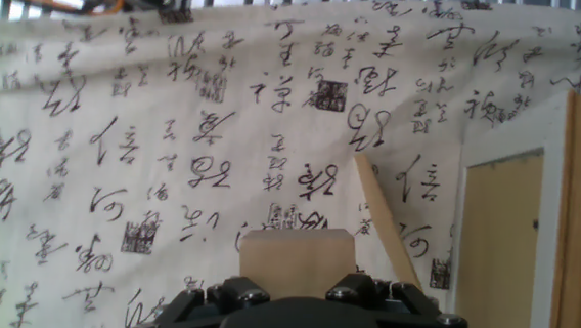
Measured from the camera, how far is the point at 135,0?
442mm

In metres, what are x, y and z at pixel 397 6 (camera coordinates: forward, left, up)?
(0.463, -0.108, 0.159)

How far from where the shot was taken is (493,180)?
347mm

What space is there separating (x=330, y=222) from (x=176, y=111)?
18.9 centimetres

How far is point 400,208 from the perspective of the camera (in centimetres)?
46.1

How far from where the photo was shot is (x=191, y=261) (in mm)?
454

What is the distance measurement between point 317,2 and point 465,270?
292 mm

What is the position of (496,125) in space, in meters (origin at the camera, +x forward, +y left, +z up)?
(0.464, -0.209, 0.039)

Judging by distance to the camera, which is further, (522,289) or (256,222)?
(256,222)

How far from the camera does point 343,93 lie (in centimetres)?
46.3

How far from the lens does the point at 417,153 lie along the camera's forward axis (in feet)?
1.52

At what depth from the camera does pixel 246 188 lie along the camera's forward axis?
1.500 feet

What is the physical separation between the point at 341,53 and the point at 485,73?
149mm

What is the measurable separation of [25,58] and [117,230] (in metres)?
0.18

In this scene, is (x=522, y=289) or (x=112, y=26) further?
(x=112, y=26)

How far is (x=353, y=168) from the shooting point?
18.16 inches

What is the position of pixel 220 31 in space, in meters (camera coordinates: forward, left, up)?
(0.459, 0.069, 0.131)

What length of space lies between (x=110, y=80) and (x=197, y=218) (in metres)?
0.16

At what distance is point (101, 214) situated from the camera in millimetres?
455

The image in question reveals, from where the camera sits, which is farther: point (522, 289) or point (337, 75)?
point (337, 75)

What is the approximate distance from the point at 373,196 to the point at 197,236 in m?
0.17
